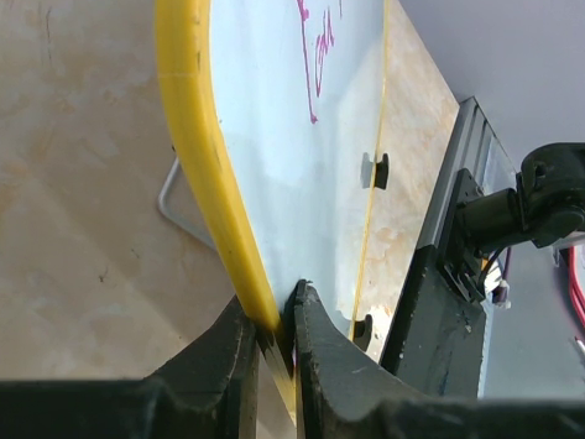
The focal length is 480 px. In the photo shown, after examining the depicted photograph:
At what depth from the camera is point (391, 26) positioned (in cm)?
63.2

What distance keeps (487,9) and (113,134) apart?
630mm

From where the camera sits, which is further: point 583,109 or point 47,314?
point 583,109

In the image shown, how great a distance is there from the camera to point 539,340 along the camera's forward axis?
25.84 inches

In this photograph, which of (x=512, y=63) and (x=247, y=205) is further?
(x=512, y=63)

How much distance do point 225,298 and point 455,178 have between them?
0.420 metres

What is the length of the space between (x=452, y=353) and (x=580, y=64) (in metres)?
0.496

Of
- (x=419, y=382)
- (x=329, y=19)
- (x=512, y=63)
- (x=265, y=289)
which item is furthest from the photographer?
(x=512, y=63)

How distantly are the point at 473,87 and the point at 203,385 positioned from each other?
790 mm

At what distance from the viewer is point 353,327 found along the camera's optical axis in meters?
0.324

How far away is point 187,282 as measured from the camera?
259 mm

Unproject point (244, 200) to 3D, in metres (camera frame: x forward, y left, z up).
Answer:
(0.089, 0.009, 0.003)

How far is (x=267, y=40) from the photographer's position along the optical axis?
97 mm

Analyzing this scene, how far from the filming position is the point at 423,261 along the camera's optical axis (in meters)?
0.474

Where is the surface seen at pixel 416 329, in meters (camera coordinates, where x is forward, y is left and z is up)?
(0.420, -0.107, -0.096)

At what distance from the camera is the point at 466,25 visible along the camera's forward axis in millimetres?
719

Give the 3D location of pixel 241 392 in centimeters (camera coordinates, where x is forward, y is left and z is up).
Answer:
(7.8, 0.8, -2.9)

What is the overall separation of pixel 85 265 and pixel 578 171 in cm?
44.7

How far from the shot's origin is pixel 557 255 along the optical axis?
0.864m

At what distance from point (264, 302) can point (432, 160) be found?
1.707 ft

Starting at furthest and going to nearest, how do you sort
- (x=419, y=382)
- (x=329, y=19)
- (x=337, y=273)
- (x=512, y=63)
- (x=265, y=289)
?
(x=512, y=63), (x=419, y=382), (x=337, y=273), (x=329, y=19), (x=265, y=289)

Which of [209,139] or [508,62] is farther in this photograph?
[508,62]

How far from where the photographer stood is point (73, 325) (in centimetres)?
20.6
